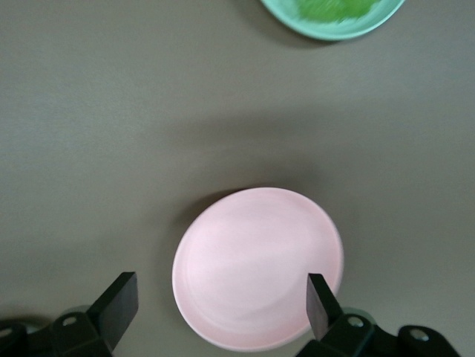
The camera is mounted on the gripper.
Input: With a reach of 9.6 cm from the fingertips, would the gripper be able to touch the pale pink plate at (246, 256) without moving the arm?
A: No
B: Yes
Output: A
Input: Suppose the gripper doesn't move. Would the pale blue plate at (310, 30) need to move left to come in line with it?
A: No
B: Yes
Output: B
Input: can you tell me if the pale pink plate at (246, 256) is down or up from the pale blue plate at (310, 30) in the picture?
A: down
B: up
Output: A
